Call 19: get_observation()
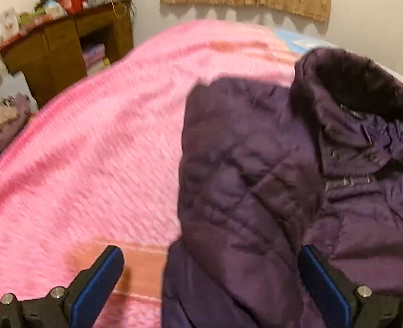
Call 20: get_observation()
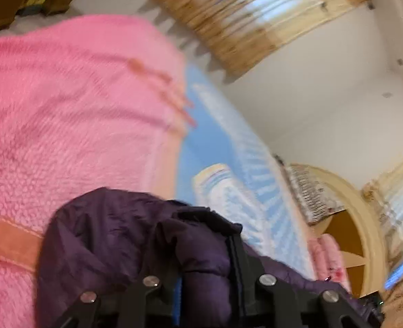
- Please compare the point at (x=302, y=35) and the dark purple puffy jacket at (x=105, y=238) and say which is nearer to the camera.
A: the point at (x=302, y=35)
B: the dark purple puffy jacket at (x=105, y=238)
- B: the dark purple puffy jacket at (x=105, y=238)
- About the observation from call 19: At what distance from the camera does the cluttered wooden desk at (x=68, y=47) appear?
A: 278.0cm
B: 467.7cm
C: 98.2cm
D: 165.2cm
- C: 98.2cm
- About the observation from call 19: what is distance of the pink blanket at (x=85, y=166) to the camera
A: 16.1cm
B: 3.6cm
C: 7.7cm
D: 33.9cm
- A: 16.1cm
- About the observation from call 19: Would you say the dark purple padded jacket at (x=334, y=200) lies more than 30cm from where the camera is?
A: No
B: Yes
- A: No
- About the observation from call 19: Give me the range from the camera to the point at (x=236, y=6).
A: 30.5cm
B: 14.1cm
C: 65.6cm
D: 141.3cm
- D: 141.3cm
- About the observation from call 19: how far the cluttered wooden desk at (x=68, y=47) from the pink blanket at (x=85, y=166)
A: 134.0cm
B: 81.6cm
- A: 134.0cm
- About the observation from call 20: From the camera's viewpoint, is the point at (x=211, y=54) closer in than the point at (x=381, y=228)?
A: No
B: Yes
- A: No
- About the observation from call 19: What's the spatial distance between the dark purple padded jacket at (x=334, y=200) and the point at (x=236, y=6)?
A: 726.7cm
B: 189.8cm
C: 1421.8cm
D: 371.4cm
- B: 189.8cm
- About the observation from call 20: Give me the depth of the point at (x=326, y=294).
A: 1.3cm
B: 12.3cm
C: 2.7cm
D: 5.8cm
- D: 5.8cm
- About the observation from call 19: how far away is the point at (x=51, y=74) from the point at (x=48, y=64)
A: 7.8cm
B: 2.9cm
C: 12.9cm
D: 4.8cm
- A: 7.8cm
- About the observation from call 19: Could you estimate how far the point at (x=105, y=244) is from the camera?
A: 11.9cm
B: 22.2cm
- A: 11.9cm
